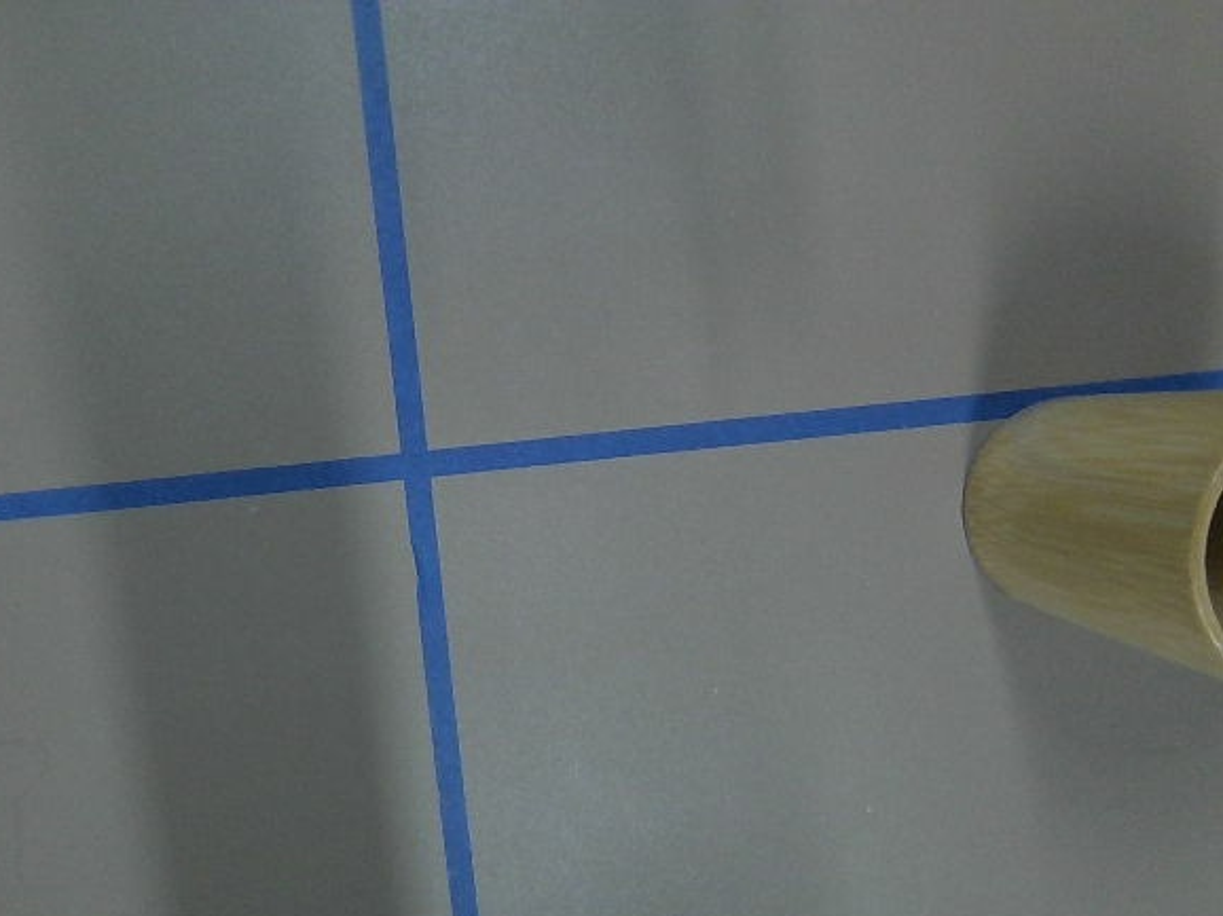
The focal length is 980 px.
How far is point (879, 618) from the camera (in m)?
0.370
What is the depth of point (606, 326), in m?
0.359
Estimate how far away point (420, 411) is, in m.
0.363
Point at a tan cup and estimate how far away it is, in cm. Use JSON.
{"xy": [1090, 506], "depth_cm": 29.2}
